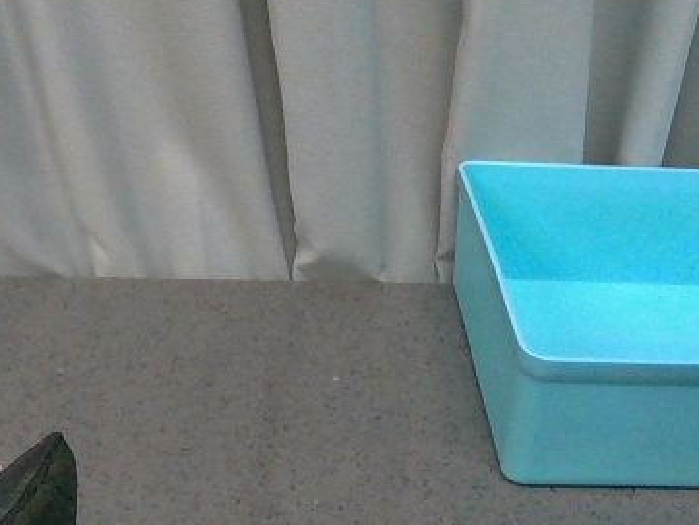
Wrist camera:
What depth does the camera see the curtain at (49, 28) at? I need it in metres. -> about 0.528m
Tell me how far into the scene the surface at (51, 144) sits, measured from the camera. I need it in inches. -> about 22.7in
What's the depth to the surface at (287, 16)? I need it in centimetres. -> about 50.5cm
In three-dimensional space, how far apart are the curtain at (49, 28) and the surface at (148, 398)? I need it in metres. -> about 0.261m
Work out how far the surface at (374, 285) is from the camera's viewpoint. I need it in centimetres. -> about 63.3cm
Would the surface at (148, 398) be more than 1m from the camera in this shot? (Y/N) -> N
